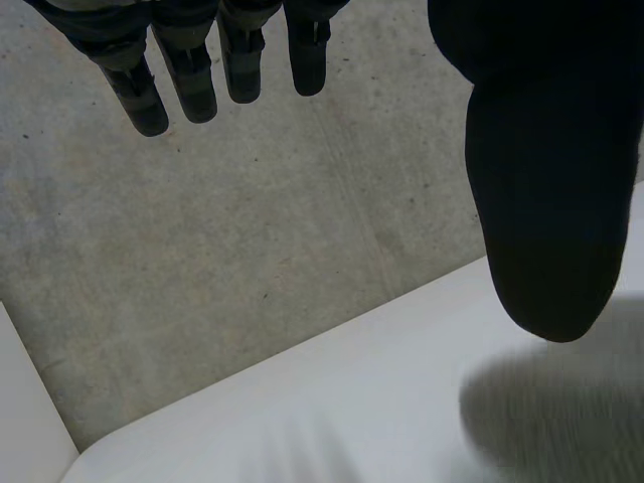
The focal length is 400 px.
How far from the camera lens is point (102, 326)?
2.000 feet

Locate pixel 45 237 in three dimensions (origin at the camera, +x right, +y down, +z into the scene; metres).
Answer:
(-0.418, -0.010, 0.590)

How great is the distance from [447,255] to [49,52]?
2.368 ft

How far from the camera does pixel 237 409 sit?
0.524m

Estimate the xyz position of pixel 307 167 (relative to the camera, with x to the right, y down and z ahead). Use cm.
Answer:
(-2.6, -13.1, 67.0)

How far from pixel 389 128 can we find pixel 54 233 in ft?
1.863

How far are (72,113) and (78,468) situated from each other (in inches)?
20.01

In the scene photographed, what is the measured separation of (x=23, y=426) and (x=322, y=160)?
56.5cm

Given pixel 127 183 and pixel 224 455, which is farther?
pixel 127 183

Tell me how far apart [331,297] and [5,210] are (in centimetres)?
51.5

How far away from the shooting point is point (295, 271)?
0.671m

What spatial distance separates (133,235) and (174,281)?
0.095m

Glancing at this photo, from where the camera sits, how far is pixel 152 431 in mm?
554

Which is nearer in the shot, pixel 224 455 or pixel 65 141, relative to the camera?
pixel 224 455

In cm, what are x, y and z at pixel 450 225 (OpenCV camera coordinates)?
(23.6, -3.5, 73.1)

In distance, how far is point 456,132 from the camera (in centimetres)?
72.9

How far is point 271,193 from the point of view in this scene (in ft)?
2.159

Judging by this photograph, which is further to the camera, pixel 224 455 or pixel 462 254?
pixel 462 254

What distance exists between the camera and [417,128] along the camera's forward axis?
0.711m

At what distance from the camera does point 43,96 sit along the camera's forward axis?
58.2 centimetres

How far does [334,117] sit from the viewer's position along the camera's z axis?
0.677 m
